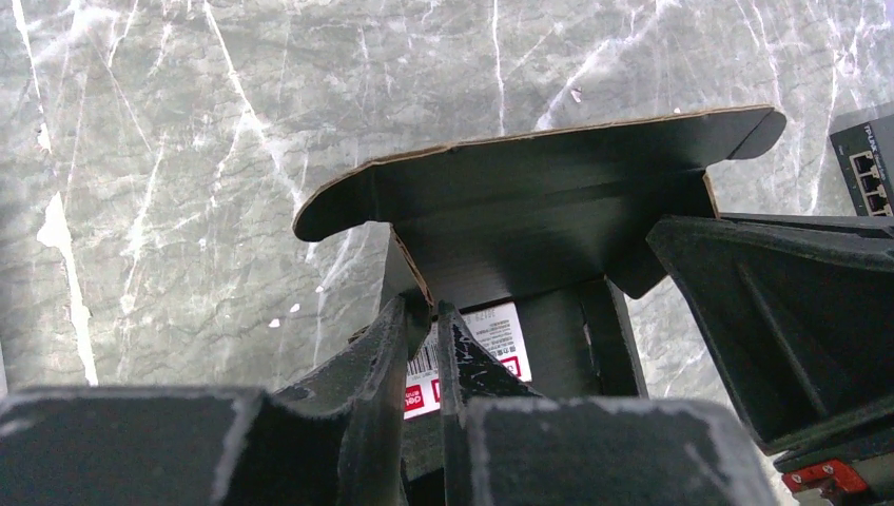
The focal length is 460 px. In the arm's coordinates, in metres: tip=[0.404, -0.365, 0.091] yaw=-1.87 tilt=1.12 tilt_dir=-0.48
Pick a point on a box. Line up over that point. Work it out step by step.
Box: at (523, 213)
Going straight down, the gripper lands at: (379, 320)
Gap right in the image ≈ 0.021 m
Gap up in the image ≈ 0.027 m
Image right, in the arm's axes = (cos(yaw), sin(yaw)) = (cos(-1.87), sin(-1.87)) = (-0.295, -0.956)
Image up, in the arm's axes = (-sin(yaw), cos(yaw)) = (0.956, -0.295)
Move = gap right × image right + gap up × image up = 0.021 × (-0.295, -0.956) + 0.027 × (0.956, -0.295) = (0.020, -0.028) m
New position = tip + move = (0.404, -0.365) + (0.020, -0.028) = (0.424, -0.393) m
Distance to move = √(0.020² + (-0.028)²) = 0.034 m
Lined up already (within 0.02 m)? 0.034 ≥ 0.02, so no
